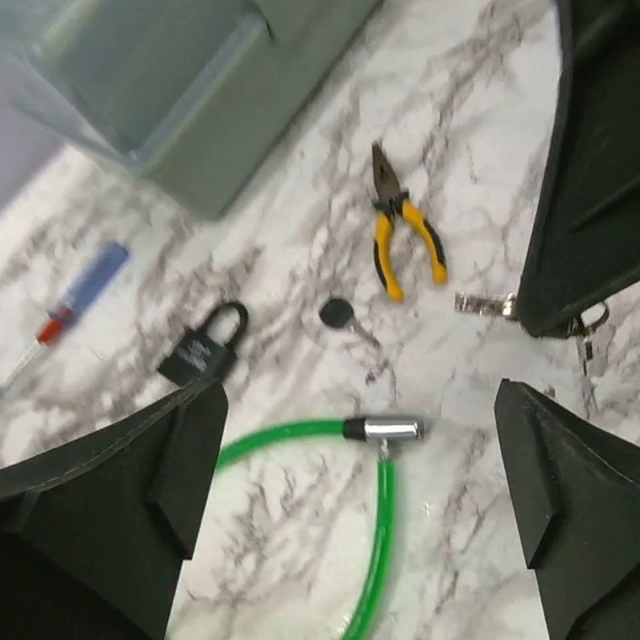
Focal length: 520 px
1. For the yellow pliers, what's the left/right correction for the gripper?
right 1.5 centimeters
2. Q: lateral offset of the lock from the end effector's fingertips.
left 14.6 centimeters
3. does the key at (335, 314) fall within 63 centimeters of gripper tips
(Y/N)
Y
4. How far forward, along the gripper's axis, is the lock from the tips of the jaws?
approx. 17.7 centimeters
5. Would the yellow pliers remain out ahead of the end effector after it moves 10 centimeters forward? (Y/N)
Y
